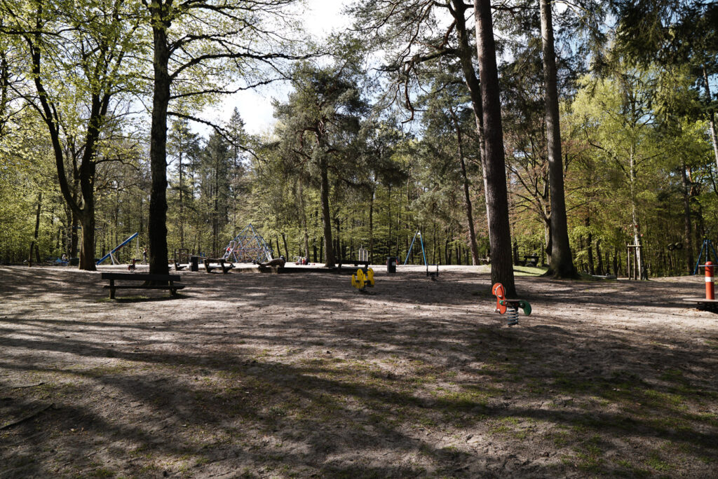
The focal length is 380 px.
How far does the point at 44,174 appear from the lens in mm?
28672

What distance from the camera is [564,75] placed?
1531cm

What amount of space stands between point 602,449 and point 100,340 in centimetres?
657

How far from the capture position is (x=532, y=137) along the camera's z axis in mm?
18625

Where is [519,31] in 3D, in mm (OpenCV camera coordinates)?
(6156, -7954, 14445)

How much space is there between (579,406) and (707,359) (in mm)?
2470

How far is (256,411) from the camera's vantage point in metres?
3.67

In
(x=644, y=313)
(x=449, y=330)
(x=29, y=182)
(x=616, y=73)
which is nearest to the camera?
(x=449, y=330)

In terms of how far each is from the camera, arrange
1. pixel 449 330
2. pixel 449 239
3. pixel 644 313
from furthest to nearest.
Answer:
pixel 449 239
pixel 644 313
pixel 449 330

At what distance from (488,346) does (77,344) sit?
20.0ft

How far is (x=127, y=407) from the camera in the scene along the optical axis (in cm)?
367

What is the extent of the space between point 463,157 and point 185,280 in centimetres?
1863

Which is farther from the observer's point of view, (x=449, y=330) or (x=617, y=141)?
(x=617, y=141)

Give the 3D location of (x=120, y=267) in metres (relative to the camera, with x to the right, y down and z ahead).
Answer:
(-14.88, 1.77, 23.53)

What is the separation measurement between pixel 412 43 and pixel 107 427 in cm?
1369

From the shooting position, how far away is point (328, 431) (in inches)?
130

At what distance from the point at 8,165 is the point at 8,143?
144 cm

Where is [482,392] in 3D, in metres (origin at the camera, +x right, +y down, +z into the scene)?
(1.33, 1.66, 4.08)

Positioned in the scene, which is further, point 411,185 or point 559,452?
point 411,185

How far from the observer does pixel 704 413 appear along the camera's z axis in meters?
3.53

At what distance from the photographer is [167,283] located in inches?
474

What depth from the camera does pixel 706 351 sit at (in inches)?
199

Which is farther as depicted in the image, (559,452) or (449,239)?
(449,239)
